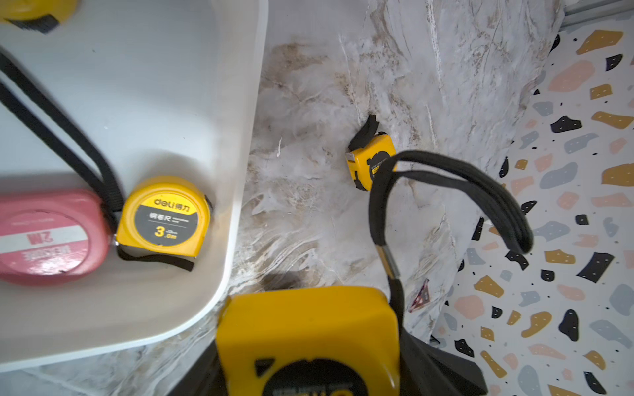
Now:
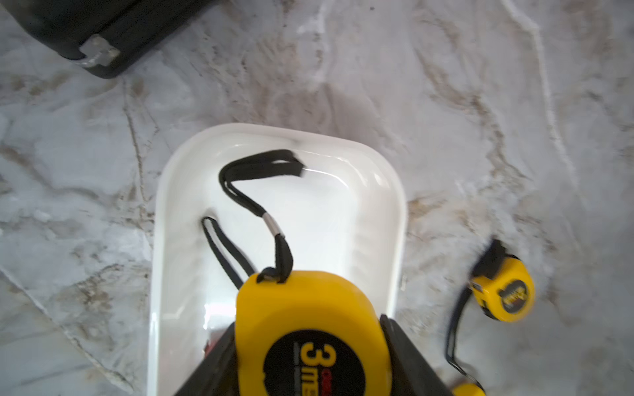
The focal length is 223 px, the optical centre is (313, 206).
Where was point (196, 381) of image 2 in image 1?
on the gripper
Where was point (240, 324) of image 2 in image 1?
moved
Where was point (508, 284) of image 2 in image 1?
[376, 154]
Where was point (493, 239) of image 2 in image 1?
[370, 114]
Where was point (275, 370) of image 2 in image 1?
moved
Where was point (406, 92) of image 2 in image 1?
out of view
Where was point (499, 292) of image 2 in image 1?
[368, 161]
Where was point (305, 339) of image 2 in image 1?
moved
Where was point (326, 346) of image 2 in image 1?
moved
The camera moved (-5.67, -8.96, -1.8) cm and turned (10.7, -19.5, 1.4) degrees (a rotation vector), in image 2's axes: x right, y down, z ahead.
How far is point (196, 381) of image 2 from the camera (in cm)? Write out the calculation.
In image 1: it moves with the camera, so can't triangulate
Depth ~ 6.2 cm
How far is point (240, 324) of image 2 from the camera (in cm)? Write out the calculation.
In image 1: it moved, so can't triangulate
Depth ~ 7.4 cm
